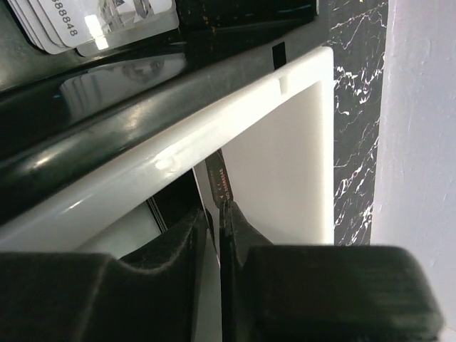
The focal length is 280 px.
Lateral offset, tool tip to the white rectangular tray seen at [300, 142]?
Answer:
It comes to 0.041 meters right.
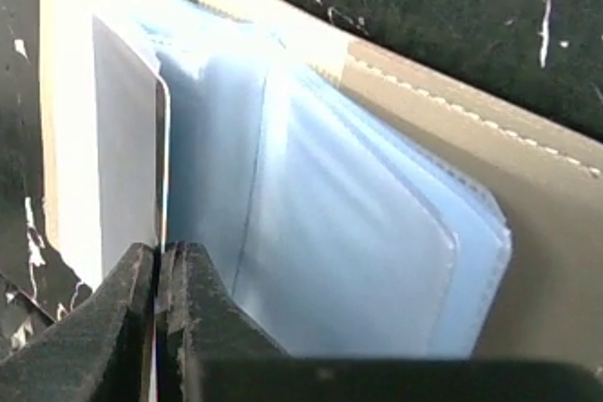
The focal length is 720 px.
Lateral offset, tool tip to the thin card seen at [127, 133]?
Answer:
It comes to 0.008 meters left.
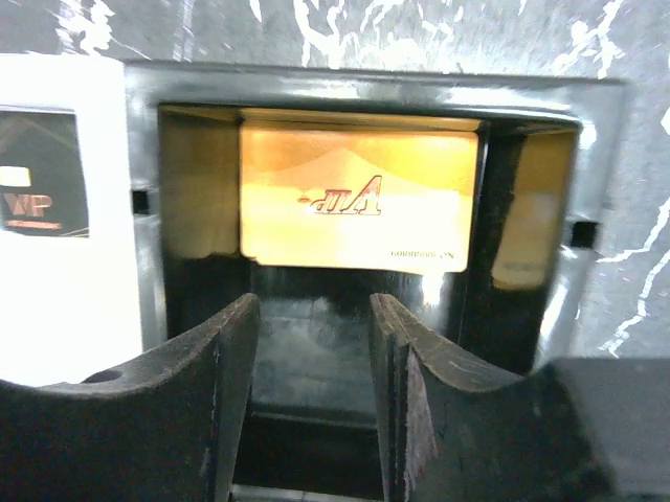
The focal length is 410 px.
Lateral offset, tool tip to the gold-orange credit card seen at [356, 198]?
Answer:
It comes to 0.017 meters right.
